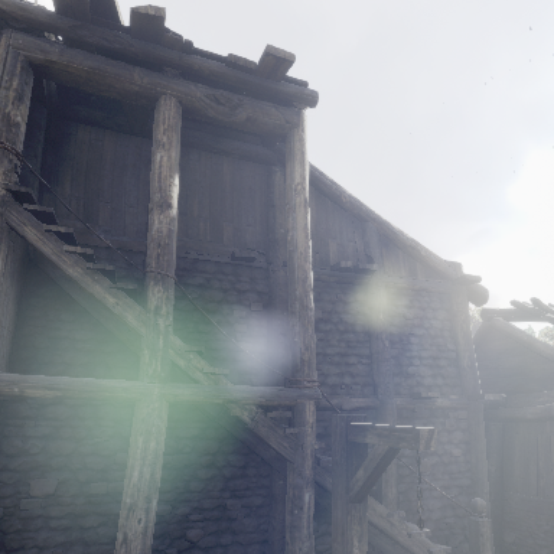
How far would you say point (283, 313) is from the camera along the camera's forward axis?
32.3 ft

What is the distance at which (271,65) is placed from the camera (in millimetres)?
8129

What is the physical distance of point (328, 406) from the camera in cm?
951

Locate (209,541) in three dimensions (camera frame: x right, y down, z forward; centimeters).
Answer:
(-122, 490, 826)

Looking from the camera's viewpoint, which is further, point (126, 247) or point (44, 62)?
point (126, 247)

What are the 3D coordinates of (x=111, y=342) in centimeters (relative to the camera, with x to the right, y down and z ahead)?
(-301, 126, 886)

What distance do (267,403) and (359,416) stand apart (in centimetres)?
244

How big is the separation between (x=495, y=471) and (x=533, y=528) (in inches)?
73.4

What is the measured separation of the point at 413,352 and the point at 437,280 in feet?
6.71

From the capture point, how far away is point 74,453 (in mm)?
8123

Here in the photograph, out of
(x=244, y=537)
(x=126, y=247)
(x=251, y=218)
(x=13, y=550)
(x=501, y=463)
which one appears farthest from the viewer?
(x=501, y=463)

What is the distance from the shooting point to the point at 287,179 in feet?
27.9

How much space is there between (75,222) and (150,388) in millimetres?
4196

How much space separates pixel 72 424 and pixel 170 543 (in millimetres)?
2716

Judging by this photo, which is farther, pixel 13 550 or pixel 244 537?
pixel 244 537

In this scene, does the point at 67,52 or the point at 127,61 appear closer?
the point at 67,52

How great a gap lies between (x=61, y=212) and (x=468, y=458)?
10141mm

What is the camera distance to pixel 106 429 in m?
8.35

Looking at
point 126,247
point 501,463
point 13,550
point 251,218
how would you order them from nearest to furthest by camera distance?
point 13,550 → point 126,247 → point 251,218 → point 501,463

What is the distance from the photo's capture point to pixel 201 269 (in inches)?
385

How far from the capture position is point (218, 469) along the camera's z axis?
860 cm

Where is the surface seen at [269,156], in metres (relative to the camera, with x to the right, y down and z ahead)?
(-0.12, -2.67, 10.86)

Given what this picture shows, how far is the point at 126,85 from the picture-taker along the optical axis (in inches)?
316
